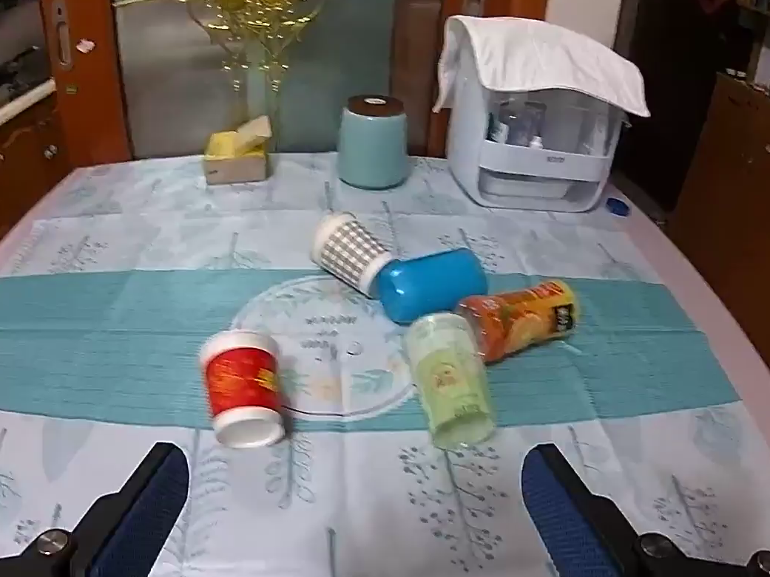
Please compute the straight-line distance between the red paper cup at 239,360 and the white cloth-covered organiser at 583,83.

approx. 0.572m

